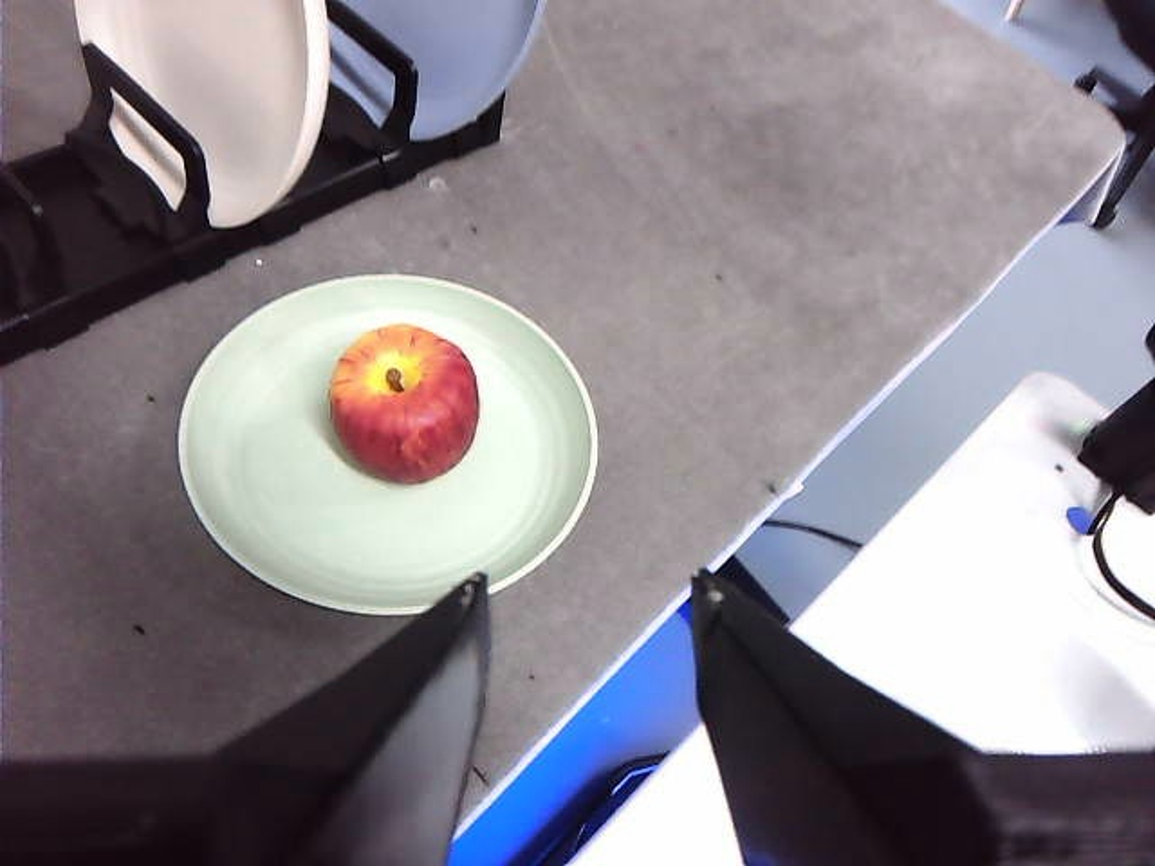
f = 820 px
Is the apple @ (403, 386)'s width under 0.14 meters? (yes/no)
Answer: yes
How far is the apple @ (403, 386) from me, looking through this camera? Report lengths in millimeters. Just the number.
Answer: 371
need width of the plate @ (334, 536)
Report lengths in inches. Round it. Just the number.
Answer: 8
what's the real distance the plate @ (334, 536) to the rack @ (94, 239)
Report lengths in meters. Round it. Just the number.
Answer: 0.22
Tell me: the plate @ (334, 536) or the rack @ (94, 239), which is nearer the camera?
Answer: plate
